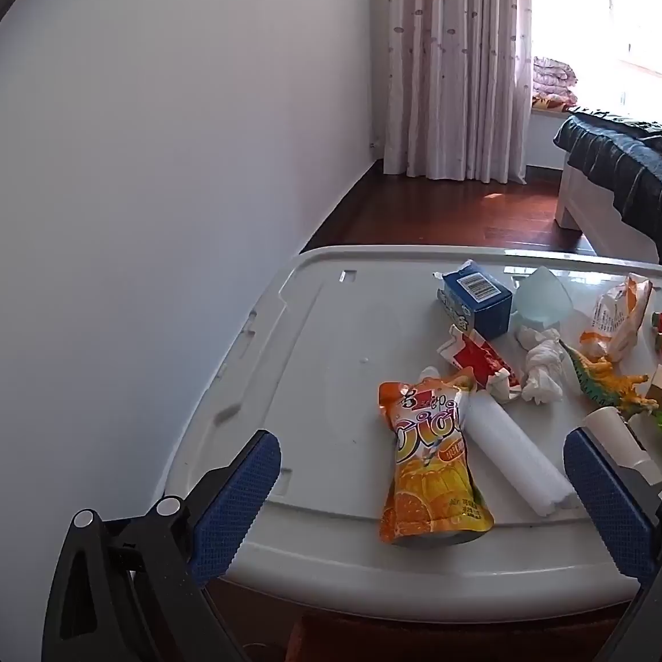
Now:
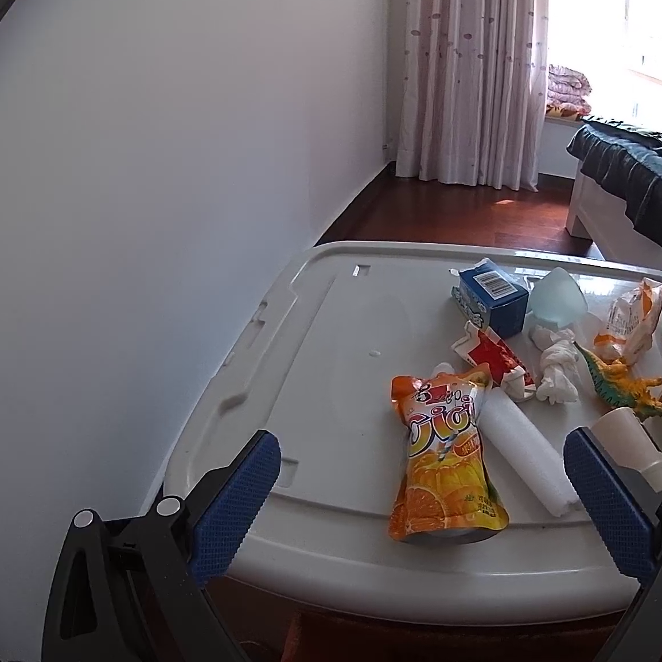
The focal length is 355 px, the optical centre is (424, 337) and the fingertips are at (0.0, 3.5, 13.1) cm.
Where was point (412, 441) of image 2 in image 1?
[399, 447]
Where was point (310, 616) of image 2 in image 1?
[312, 617]
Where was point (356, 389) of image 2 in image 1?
[346, 396]
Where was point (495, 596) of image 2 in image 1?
[486, 595]
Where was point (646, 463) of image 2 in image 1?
[633, 461]
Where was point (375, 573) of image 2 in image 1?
[369, 575]
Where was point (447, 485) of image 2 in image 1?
[432, 489]
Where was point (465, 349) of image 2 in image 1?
[450, 353]
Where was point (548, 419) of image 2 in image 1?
[534, 420]
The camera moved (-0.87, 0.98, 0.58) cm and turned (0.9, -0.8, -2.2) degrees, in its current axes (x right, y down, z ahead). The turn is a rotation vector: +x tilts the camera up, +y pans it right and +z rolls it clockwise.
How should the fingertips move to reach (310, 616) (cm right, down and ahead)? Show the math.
In image 1: (312, 617)
Lens distortion: too large to triangulate
Depth by eye ~ 19.1 cm
Right of the camera ~ -8.4 cm
Down from the camera ~ 20.7 cm
Offset = (right, down, depth) - fingertips = (-8.4, 20.7, 19.1) - (0.0, 3.5, 13.1) = (-8.4, 17.2, 6.0) cm
Would closing now pinch that exact spot? no
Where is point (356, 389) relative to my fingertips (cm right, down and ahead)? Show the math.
In image 1: (346, 396)
Lens distortion: small
Corrected for the turn = (346, 396) rotated by (-0.9, 0.8, 2.2) degrees = (349, 399)
Shift in y = 399 - 389 = 10 px
Pixels from centre = 399 - 337 = 62 px
Depth = (focal length * move down - pixels from centre * move ahead) / shift = (355 * 0.98 - 62 * 0.58) / 10 = (347.9 - 35.96) / 10 = 311.94 / 10 = 31.2 cm
Right of the camera = (x - centre x) * depth / focal length = (356 - 424) * 31.2 / 355 = -6.0 cm
Down from the camera = (y - centre y) * depth / focal length = (389 - 337) * 31.2 / 355 = 4.6 cm
Offset = (right, down, depth) - fingertips = (-6.0, 4.6, 31.2) - (0.0, 3.5, 13.1) = (-6.0, 1.1, 18.1) cm
Would closing now pinch that exact spot? no
